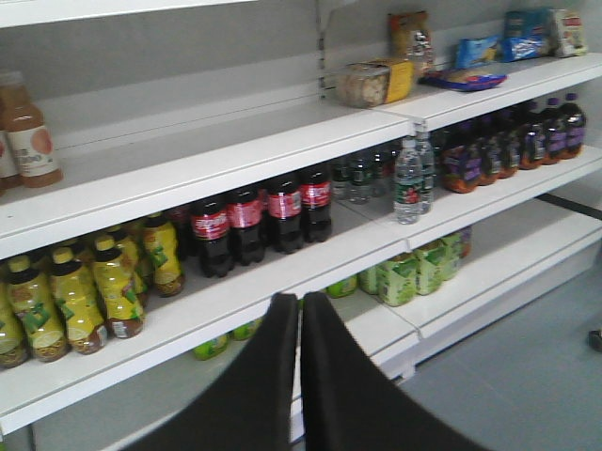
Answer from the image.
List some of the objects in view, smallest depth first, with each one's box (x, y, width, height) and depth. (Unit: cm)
1. yellow mustard bottle: [8, 255, 61, 107]; 78.9 cm
2. brown sauce bottle: [0, 71, 63, 117]; 79.9 cm
3. yellow mustard bottle: [50, 247, 57, 107]; 80.1 cm
4. yellow mustard bottle: [93, 235, 52, 103]; 86.2 cm
5. yellow mustard bottle: [106, 225, 43, 81]; 87.0 cm
6. yellow mustard bottle: [143, 212, 41, 85]; 93.1 cm
7. cola bottle: [190, 194, 44, 83]; 97.8 cm
8. cola bottle: [227, 184, 37, 82]; 100.7 cm
9. cola bottle: [267, 172, 36, 82]; 103.5 cm
10. cola bottle: [299, 163, 33, 79]; 107.2 cm
11. clear water bottle: [416, 125, 19, 89]; 112.7 cm
12. clear water bottle: [394, 137, 28, 88]; 116.6 cm
13. clear water bottle: [349, 148, 24, 57]; 129.4 cm
14. clear water bottle: [371, 144, 20, 53]; 131.6 cm
15. clear water bottle: [330, 156, 21, 44]; 131.8 cm
16. blue snack bag: [454, 35, 45, 34]; 140.3 cm
17. dark juice bottle: [540, 98, 26, 66]; 140.6 cm
18. dark juice bottle: [560, 93, 27, 66]; 142.7 cm
19. blue snack bag: [501, 36, 48, 26]; 145.9 cm

